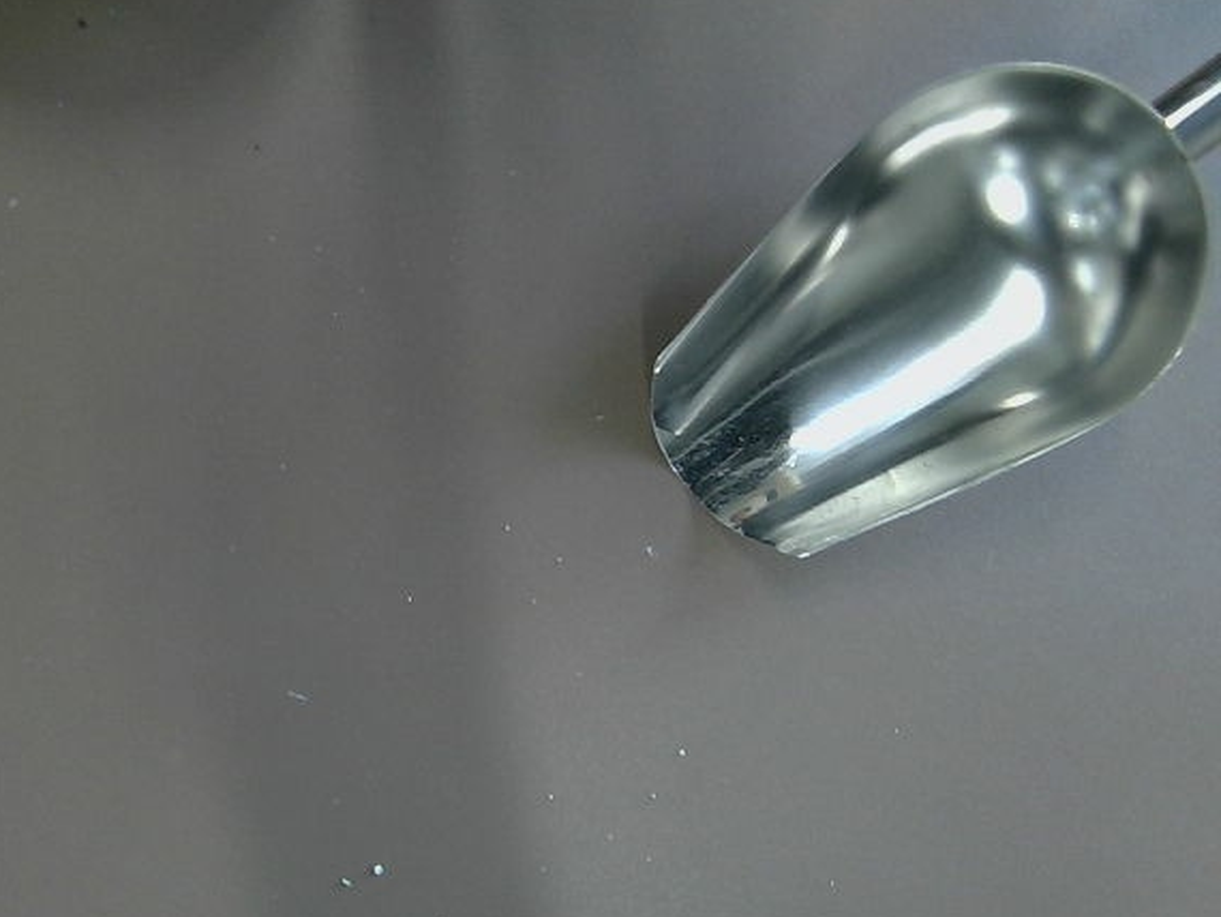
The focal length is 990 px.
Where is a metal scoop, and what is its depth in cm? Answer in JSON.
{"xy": [943, 316], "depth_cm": 26.5}
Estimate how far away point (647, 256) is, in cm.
29.5
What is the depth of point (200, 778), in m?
0.313
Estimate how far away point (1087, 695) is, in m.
0.297
